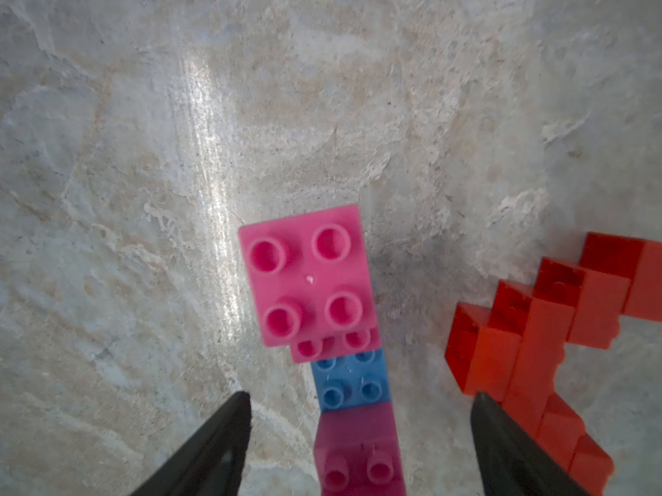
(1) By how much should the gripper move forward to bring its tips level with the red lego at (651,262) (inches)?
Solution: about 1.7 inches
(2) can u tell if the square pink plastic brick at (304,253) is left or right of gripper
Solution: left
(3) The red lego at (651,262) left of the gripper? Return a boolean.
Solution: false
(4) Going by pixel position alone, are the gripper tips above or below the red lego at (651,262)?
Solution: below
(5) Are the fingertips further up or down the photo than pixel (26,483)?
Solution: up
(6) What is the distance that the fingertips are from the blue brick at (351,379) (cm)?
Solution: about 2.4 centimeters
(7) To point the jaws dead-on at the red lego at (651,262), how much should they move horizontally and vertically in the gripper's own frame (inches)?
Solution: right: 4.8 inches and up: 1.2 inches
